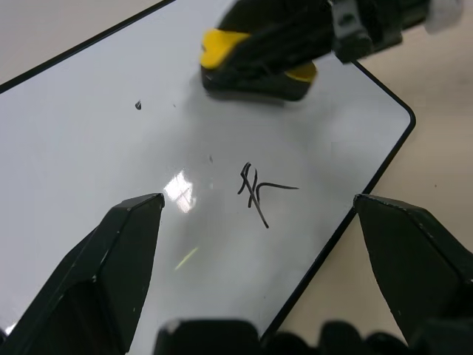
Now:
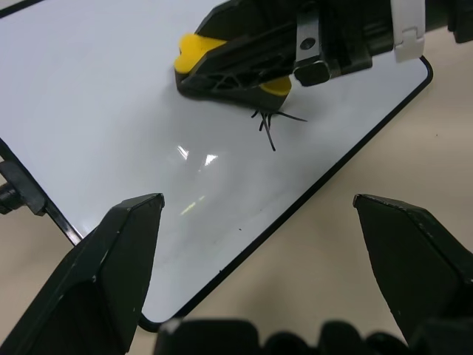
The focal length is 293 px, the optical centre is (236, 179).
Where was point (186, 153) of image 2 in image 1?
hidden
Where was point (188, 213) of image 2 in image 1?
hidden
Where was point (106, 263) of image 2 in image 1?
on the gripper
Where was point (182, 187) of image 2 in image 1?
hidden
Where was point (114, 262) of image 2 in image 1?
on the gripper
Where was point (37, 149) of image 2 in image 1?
out of view
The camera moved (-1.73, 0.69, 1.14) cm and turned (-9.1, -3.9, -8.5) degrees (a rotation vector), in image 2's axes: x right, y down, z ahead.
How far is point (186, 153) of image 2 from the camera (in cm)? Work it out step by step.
Same point in image 1: hidden, so can't triangulate
Depth by eye ≈ 16.9 cm
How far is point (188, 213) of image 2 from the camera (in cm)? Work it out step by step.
Same point in image 1: hidden, so can't triangulate
Depth by eye ≈ 16.0 cm
